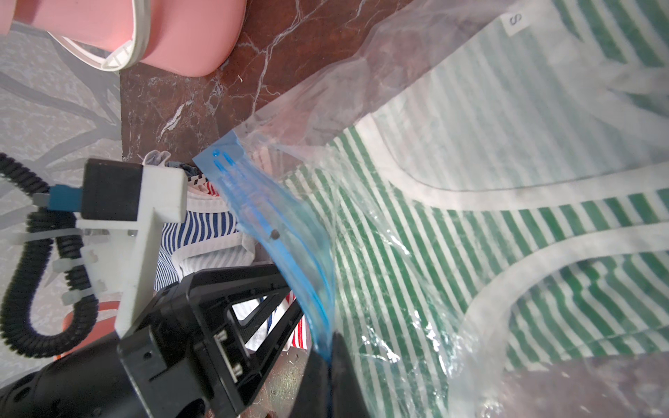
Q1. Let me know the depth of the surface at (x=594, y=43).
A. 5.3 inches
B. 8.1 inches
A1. A

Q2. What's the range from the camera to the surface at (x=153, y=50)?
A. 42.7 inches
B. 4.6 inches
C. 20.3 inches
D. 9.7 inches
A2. D

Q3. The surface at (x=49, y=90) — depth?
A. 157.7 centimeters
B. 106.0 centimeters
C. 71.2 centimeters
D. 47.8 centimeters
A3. D

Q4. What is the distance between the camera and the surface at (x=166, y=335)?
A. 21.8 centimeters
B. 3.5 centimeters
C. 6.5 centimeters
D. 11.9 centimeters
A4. D

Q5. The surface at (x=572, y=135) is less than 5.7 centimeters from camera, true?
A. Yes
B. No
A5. B

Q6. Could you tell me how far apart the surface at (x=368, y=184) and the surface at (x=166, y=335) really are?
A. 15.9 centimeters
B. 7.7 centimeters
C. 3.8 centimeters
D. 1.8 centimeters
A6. A

